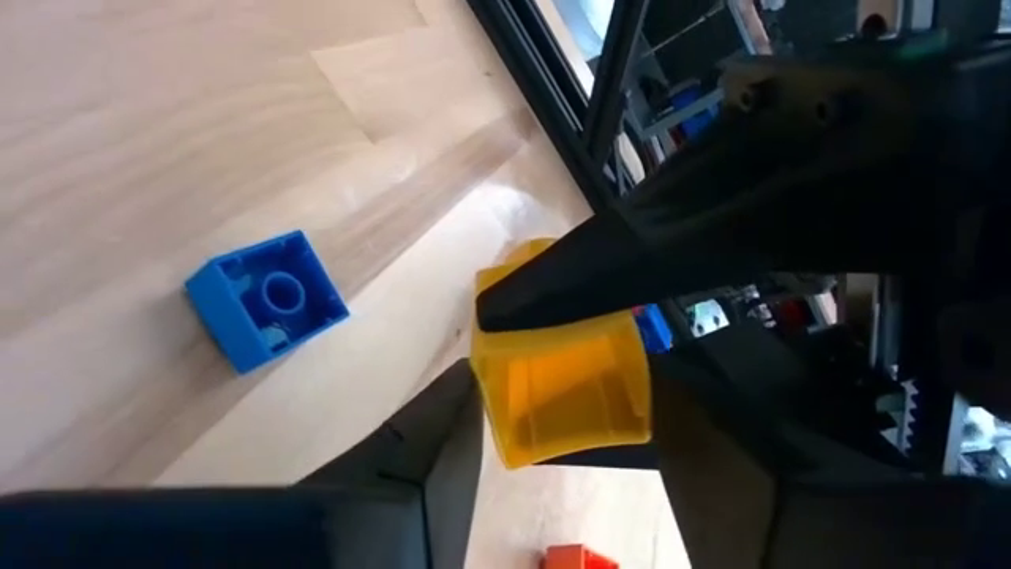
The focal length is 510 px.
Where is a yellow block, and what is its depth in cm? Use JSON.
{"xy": [563, 373], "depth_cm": 10.5}
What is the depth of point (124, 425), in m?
0.124
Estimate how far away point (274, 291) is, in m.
0.148
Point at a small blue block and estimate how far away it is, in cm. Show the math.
Location: (264, 297)
Edge pixels: (208, 329), (320, 264)
Apparent span = sqrt((320 - 208)^2 + (329 - 264)^2) = 129 px
Real span ≈ 3.5 cm
Distance from the camera = focal length * real span / apparent span = 510 * 3.5 / 129 = 13.8 cm
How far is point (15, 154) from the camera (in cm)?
12.5
